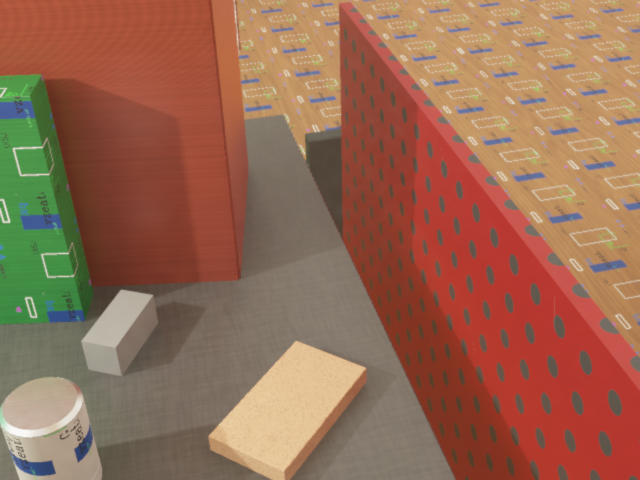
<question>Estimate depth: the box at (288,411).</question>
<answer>0.88 m</answer>
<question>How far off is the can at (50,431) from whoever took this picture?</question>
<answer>0.75 m</answer>
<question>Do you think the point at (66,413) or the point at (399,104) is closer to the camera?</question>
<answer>the point at (66,413)</answer>
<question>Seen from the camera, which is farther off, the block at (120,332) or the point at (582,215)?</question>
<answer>the point at (582,215)</answer>
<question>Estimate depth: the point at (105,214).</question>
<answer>1.03 m</answer>
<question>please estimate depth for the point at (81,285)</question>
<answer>1.03 m</answer>
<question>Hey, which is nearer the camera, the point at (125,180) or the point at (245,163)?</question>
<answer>the point at (125,180)</answer>
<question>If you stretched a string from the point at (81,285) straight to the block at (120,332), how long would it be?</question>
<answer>0.11 m</answer>
